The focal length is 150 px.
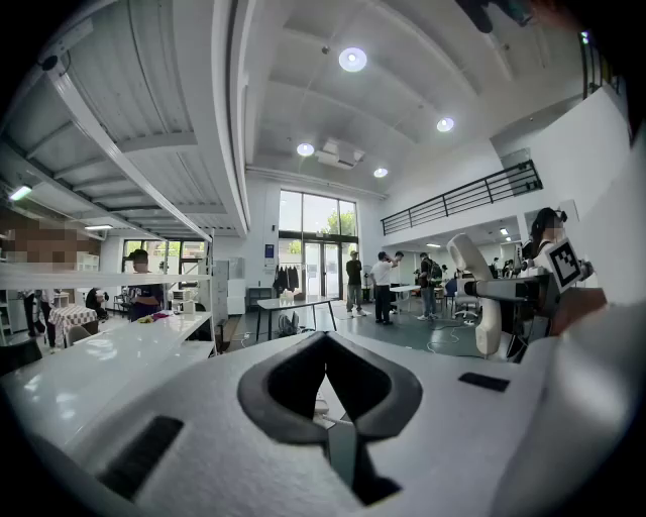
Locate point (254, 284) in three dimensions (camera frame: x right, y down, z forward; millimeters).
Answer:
(-2152, 881, 4580)

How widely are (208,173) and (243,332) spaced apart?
2.913m

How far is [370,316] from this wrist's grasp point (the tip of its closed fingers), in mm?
4091

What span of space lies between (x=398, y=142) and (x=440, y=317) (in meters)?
5.965

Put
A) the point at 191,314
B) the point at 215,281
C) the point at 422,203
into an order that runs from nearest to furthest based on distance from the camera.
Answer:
the point at 191,314 → the point at 215,281 → the point at 422,203

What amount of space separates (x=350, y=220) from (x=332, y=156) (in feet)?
9.434

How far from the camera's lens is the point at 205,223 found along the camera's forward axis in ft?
12.456

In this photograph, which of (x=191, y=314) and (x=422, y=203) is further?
(x=422, y=203)

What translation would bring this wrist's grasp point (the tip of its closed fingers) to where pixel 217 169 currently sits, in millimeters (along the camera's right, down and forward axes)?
(-1198, -1051, 1276)

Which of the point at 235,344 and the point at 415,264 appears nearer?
the point at 235,344

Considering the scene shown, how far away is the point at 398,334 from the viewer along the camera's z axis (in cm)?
241.1

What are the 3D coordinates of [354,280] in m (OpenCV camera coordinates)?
(0.830, 0.602, 3.811)

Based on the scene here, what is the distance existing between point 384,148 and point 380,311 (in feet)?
18.992

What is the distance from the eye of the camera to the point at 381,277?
3.189 meters

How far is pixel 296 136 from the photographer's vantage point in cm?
436.0

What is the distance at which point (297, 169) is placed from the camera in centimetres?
535.0

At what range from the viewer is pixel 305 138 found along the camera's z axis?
4469 mm

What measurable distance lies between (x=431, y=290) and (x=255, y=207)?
224.70 inches

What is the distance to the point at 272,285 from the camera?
15.768ft

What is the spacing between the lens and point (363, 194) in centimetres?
692.4

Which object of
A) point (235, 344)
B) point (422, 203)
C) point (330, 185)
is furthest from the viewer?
point (330, 185)

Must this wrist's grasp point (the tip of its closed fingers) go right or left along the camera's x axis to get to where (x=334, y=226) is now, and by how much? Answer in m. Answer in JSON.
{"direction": "right", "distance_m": 0.514}

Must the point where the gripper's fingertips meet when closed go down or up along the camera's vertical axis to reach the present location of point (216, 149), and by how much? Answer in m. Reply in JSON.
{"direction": "up", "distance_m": 1.092}

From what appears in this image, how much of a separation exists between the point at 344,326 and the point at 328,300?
1.113 m

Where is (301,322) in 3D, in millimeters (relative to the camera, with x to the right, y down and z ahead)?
(-485, 1526, 3331)

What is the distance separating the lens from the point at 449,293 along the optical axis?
3.336 meters

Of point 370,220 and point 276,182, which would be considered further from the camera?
point 370,220
